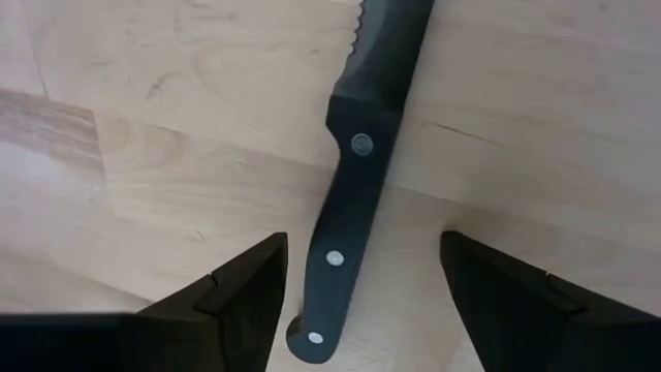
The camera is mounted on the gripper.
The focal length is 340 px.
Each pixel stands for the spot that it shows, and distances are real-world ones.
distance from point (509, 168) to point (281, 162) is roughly 0.058 meters
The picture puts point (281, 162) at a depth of 0.092 meters.
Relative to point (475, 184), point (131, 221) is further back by 0.034 meters.
